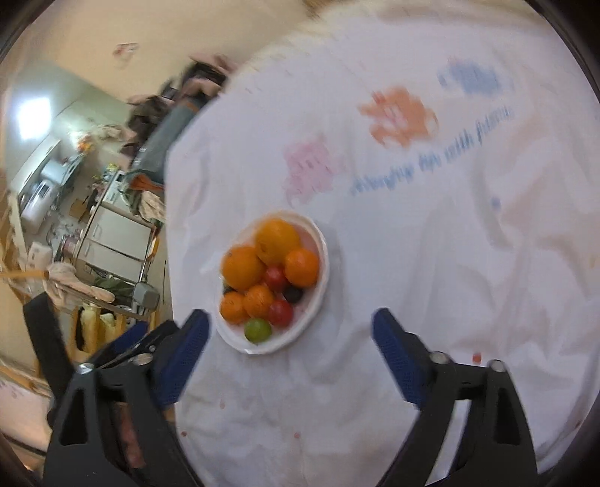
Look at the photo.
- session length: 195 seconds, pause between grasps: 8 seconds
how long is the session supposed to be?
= the session is 195 seconds long.
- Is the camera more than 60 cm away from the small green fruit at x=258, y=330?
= No
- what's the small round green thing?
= it looks like a small green fruit, probably a lime.
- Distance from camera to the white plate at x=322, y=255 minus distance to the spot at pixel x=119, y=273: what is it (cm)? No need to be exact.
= -165
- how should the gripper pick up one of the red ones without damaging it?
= close the fingers gently around its sides and lift it straight up, so it doesn't get squashed or knock its neighbors.
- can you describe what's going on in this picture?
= a gripper is over a surface covered with a wrinkled white cloth that has faded colorful prints and some blue lettering on it. a round white dish full of orange, red, green and dark fruit sits on the cloth. off to the left there's a cluttered room in the background.
